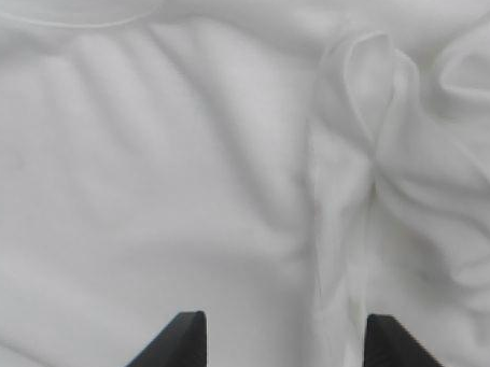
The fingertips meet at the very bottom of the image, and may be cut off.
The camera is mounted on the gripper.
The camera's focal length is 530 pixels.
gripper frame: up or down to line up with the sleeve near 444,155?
up
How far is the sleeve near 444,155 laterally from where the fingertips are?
4.9 cm to the right
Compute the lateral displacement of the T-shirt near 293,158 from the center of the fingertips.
0.4 cm to the right
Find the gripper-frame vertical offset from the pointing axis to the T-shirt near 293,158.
2.4 cm up
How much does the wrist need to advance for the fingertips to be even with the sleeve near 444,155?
5.7 cm
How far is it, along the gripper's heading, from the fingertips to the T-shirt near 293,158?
7.9 cm
